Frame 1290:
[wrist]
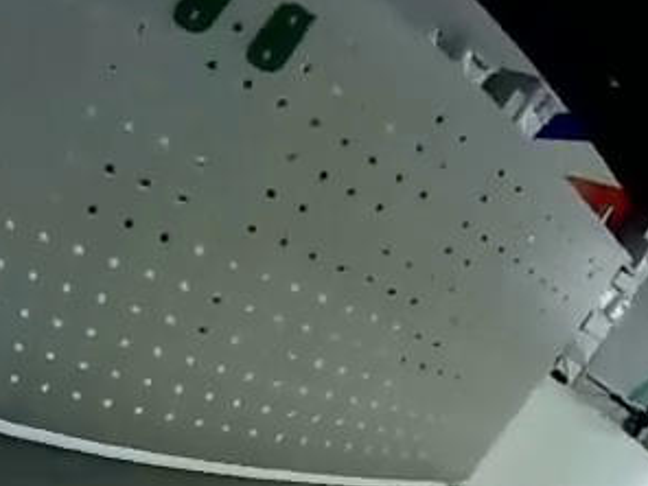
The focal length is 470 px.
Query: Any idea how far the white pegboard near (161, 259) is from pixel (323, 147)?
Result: It comes to 12.4 centimetres.
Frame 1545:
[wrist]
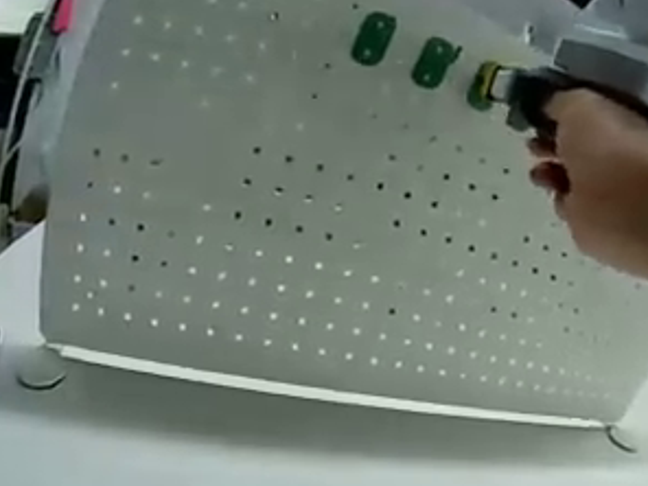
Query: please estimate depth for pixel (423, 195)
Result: Estimated at 38.6 centimetres.
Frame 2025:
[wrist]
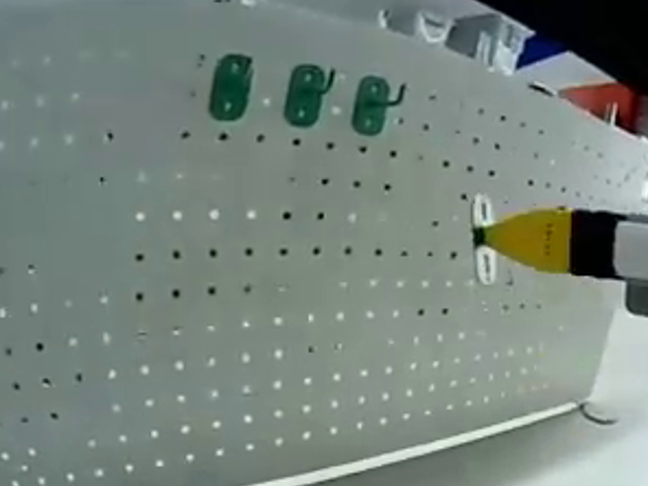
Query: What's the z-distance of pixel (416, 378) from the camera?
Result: I'd say 40.3 centimetres.
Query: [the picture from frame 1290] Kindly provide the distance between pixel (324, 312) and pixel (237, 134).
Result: It comes to 14.9 centimetres.
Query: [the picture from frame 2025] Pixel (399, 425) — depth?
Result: It's about 40.7 centimetres away.
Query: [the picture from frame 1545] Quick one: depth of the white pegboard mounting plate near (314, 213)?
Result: Roughly 37.8 centimetres from the viewpoint.
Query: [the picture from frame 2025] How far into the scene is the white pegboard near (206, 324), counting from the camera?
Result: The depth is 32.1 centimetres.
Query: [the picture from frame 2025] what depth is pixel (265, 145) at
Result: Around 31.4 centimetres.
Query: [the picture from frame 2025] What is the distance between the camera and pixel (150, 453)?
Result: I'd say 31.4 centimetres.
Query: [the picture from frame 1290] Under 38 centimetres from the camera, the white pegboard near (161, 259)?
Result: Yes
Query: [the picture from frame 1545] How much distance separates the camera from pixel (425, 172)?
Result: It's about 37.9 centimetres away.
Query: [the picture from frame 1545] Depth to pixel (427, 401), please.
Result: Pixel (427, 401) sits about 45.2 centimetres away.
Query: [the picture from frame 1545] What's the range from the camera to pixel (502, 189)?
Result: Estimated at 39.2 centimetres.
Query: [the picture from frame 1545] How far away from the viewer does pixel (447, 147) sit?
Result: Looks like 37.5 centimetres.
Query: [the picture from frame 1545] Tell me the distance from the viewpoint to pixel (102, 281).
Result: I'd estimate 36.6 centimetres.
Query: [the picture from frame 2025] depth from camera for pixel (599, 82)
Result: The depth is 373.6 centimetres.
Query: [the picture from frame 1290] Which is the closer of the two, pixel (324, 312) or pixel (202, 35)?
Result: Pixel (202, 35), by the look of it.
